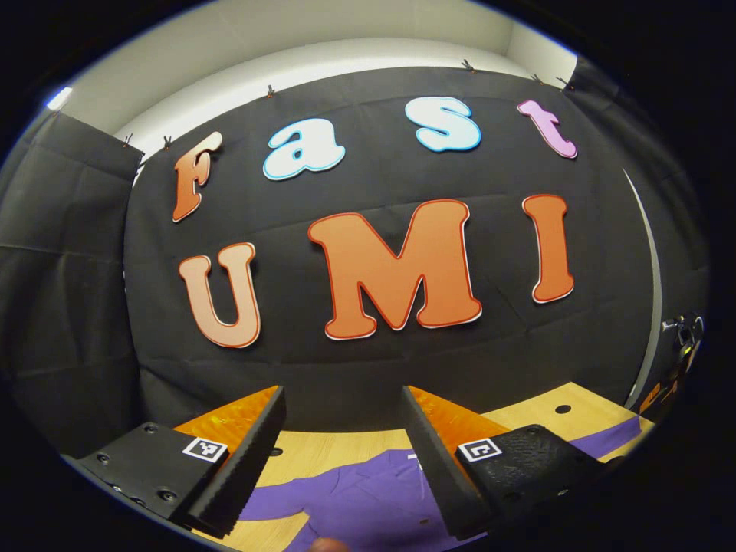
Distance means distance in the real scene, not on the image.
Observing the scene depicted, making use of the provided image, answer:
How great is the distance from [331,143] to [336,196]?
0.20m

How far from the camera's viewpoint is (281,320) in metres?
0.60

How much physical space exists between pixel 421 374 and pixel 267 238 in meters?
0.57

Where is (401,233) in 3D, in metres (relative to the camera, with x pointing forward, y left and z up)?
(0.560, -0.079, 0.112)

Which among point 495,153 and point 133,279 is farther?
point 133,279

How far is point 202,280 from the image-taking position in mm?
627

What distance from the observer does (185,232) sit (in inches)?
25.38

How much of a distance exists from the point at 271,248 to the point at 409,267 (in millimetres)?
357

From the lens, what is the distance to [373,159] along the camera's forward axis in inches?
22.65

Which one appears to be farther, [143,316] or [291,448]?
[143,316]

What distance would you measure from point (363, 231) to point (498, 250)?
0.33 meters

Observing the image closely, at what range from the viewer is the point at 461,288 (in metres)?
0.54

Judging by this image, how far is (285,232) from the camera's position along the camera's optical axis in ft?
1.96

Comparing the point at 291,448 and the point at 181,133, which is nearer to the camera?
the point at 291,448

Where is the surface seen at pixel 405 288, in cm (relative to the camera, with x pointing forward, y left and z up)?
(55.7, -8.7, -3.2)

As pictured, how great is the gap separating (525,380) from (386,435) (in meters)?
0.45

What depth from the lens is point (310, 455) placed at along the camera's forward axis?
49.1 cm

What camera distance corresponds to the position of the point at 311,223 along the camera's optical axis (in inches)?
23.18

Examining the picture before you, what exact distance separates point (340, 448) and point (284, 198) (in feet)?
2.66

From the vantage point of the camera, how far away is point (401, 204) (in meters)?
0.56

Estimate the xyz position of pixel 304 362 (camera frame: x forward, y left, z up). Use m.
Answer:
(0.598, 0.164, -0.260)
